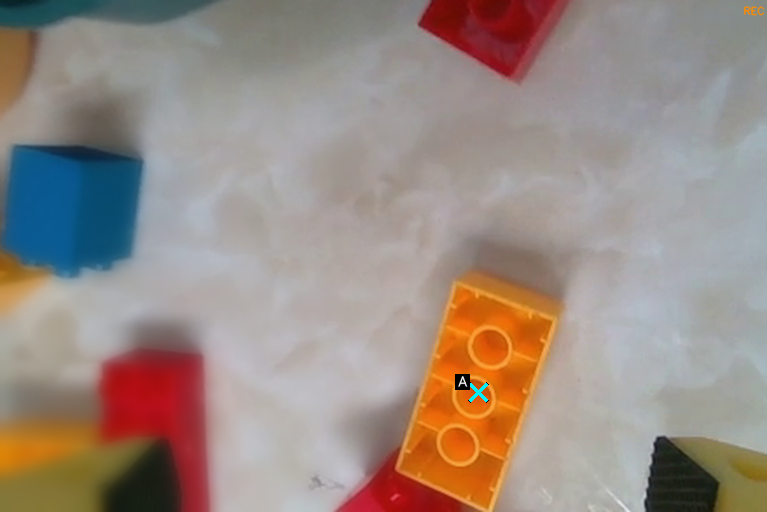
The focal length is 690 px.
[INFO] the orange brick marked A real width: 1.2 in
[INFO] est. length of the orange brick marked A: 2.6 in
